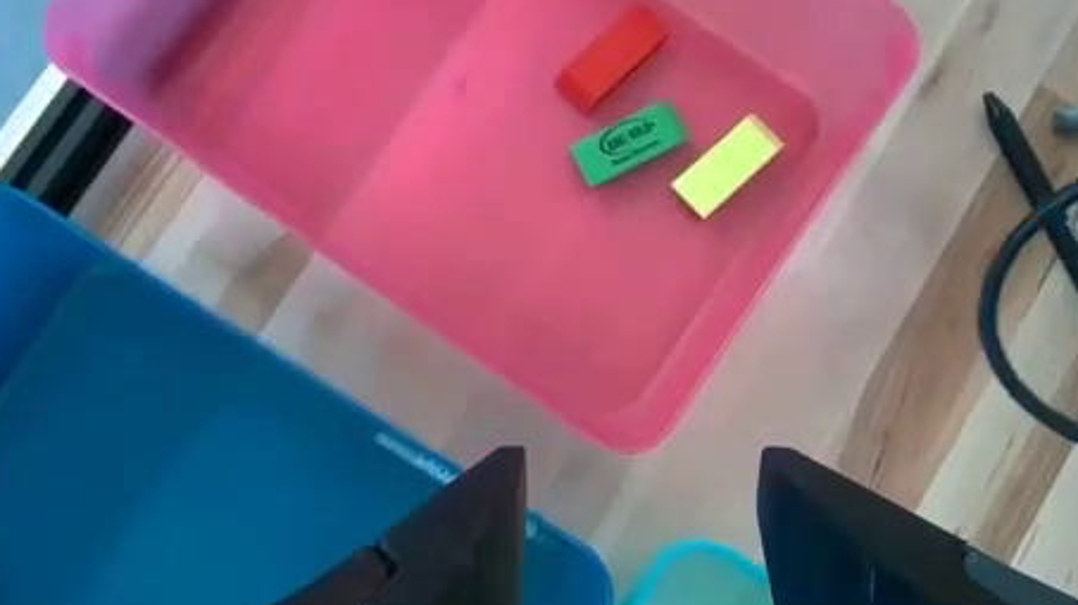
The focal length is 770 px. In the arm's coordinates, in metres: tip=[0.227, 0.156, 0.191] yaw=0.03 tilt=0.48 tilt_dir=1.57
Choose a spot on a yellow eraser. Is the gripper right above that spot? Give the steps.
Yellow eraser: at (741, 153)
Going straight down, the gripper lands at: (605, 466)
Gap right in the image ≈ 0.058 m
Gap up in the image ≈ 0.129 m
Image right, in the arm's axes = (cos(yaw), sin(yaw)) = (cos(0.03), sin(0.03)) = (1.000, 0.030)
Image up, in the arm's axes = (-sin(yaw), cos(yaw)) = (-0.030, 1.000)
Move = gap right × image right + gap up × image up = 0.058 × (1.000, 0.030) + 0.129 × (-0.030, 1.000) = (0.054, 0.131) m
Goal = tip + move = (0.227, 0.156) + (0.054, 0.131) = (0.281, 0.287) m
Length of the move = √(0.054² + 0.131²) = 0.142 m
Lined up (within 0.02 m)? 0.142 ≥ 0.02, so no
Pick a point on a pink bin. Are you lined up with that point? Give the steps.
Pink bin: at (334, 48)
Going straight down, the gripper lands at: (605, 466)
Gap right in the image ≈ -0.115 m
Gap up in the image ≈ 0.178 m
Image right, in the arm's axes = (cos(yaw), sin(yaw)) = (cos(0.03), sin(0.03)) = (1.000, 0.030)
Image up, in the arm's axes = (-sin(yaw), cos(yaw)) = (-0.030, 1.000)
Move = gap right × image right + gap up × image up = -0.115 × (1.000, 0.030) + 0.178 × (-0.030, 1.000) = (-0.120, 0.175) m
Goal = tip + move = (0.227, 0.156) + (-0.120, 0.175) = (0.107, 0.331) m
Length of the move = √((-0.120)² + 0.175²) = 0.212 m
Lined up (within 0.02 m)? 0.212 ≥ 0.02, so no
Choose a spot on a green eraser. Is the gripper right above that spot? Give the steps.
Green eraser: at (646, 134)
Going straight down, the gripper lands at: (605, 466)
Gap right in the image ≈ 0.018 m
Gap up in the image ≈ 0.138 m
Image right, in the arm's axes = (cos(yaw), sin(yaw)) = (cos(0.03), sin(0.03)) = (1.000, 0.030)
Image up, in the arm's axes = (-sin(yaw), cos(yaw)) = (-0.030, 1.000)
Move = gap right × image right + gap up × image up = 0.018 × (1.000, 0.030) + 0.138 × (-0.030, 1.000) = (0.014, 0.139) m
Goal = tip + move = (0.227, 0.156) + (0.014, 0.139) = (0.241, 0.295) m
Length of the move = √(0.014² + 0.139²) = 0.140 m
Lined up (within 0.02 m)? 0.140 ≥ 0.02, so no
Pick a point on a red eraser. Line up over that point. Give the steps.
Red eraser: at (619, 48)
Going straight down, the gripper lands at: (605, 466)
Gap right in the image ≈ 0.007 m
Gap up in the image ≈ 0.174 m
Image right, in the arm's axes = (cos(yaw), sin(yaw)) = (cos(0.03), sin(0.03)) = (1.000, 0.030)
Image up, in the arm's axes = (-sin(yaw), cos(yaw)) = (-0.030, 1.000)
Move = gap right × image right + gap up × image up = 0.007 × (1.000, 0.030) + 0.174 × (-0.030, 1.000) = (0.002, 0.174) m
Goal = tip + move = (0.227, 0.156) + (0.002, 0.174) = (0.229, 0.330) m
Length of the move = √(0.002² + 0.174²) = 0.174 m
Lined up to begin with (within 0.02 m)? 0.174 ≥ 0.02, so no
